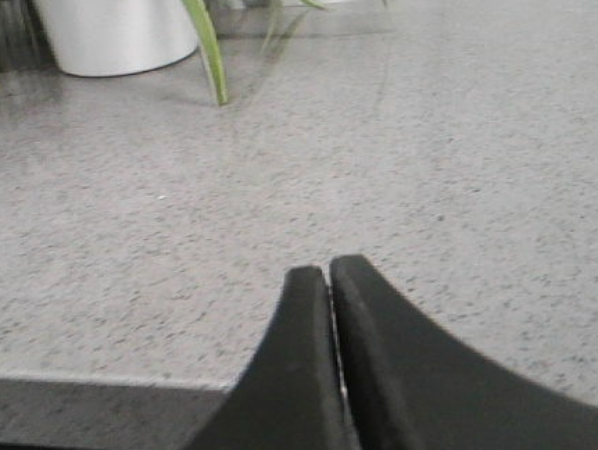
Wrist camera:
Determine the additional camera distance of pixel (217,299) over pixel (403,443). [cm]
23.4 centimetres
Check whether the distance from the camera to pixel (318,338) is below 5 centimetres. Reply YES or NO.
NO
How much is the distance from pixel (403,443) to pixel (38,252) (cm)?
30.6 centimetres
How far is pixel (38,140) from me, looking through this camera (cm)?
46.8 centimetres
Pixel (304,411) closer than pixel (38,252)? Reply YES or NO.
YES
